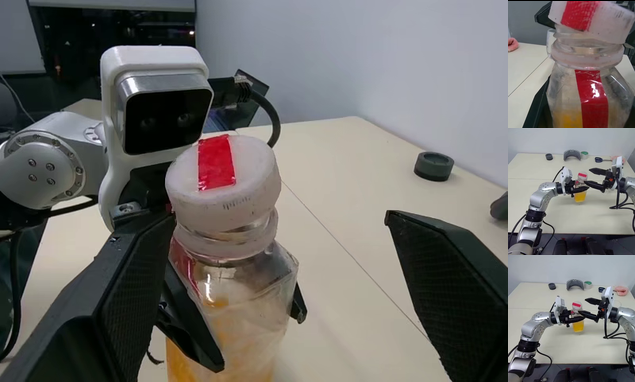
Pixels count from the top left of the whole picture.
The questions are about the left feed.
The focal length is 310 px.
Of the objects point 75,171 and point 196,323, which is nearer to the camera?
point 196,323

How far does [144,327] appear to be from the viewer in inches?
2.84

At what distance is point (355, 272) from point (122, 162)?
1.047 feet

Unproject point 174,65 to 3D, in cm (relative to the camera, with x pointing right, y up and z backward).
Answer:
(-3.3, 5.4, -13.1)

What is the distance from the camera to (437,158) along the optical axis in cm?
58.3

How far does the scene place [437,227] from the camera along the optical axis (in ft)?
0.255

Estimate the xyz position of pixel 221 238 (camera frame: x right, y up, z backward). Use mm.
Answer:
(-10, -15, -105)

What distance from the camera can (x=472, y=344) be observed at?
6.4cm

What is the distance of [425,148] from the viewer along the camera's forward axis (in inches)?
27.07

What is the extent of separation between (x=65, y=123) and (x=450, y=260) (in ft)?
0.756

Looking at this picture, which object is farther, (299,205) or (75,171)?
(299,205)

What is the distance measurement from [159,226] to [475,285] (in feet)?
0.246

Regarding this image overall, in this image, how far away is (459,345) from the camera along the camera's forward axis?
0.223 feet

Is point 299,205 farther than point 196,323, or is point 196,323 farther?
point 299,205

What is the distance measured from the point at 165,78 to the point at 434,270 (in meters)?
0.115

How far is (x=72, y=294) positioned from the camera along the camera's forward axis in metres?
0.060

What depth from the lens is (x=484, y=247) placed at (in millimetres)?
71
